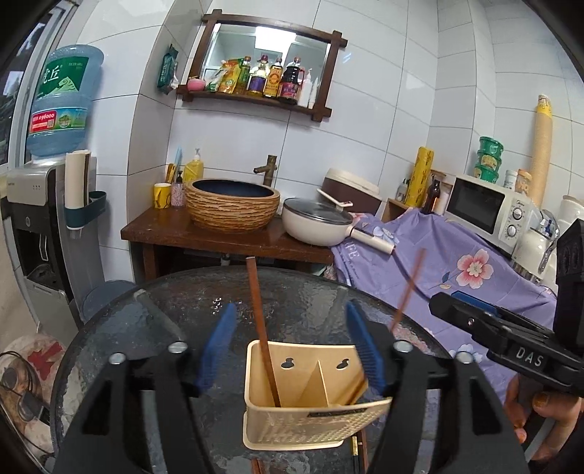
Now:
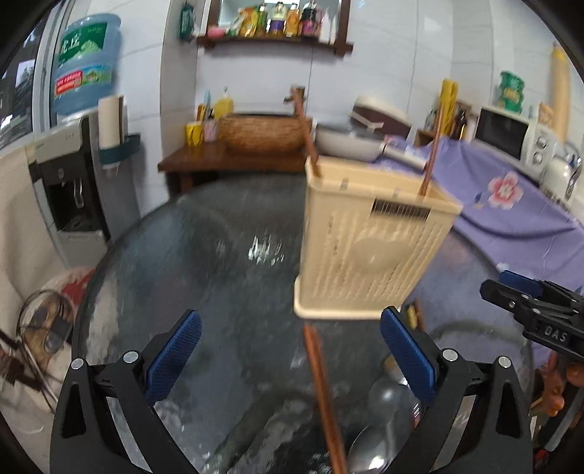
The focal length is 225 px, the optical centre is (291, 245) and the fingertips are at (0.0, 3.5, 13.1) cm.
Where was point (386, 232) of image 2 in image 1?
[323, 421]
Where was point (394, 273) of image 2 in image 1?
[335, 430]
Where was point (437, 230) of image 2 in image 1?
[375, 412]
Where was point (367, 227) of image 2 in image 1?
[304, 420]
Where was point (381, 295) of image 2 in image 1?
[323, 438]
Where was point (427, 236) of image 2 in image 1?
[365, 415]
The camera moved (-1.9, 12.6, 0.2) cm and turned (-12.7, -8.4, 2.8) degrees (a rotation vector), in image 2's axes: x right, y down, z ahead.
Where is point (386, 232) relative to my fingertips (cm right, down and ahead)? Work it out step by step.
Same point in image 1: (323, 421)
Lens distortion: too large to triangulate
Depth by eye ≈ 17.2 cm
Right of the camera ≈ 7.8 cm
Down from the camera ≈ -1.0 cm
From the fingertips = (right, down, depth) − fingertips = (7.8, -1.0, 17.2) − (0.0, 3.5, 13.1) = (7.8, -4.5, 4.1) cm
Between the fingers? no
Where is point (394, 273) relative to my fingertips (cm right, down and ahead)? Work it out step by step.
Same point in image 1: (335, 430)
Lens distortion: too large to triangulate
Depth by eye ≈ 20.2 cm
Right of the camera ≈ 10.0 cm
Down from the camera ≈ 2.7 cm
From the fingertips = (right, down, depth) − fingertips = (10.0, 2.7, 20.2) − (0.0, 3.5, 13.1) = (10.0, -0.8, 7.1) cm
Between the fingers? no
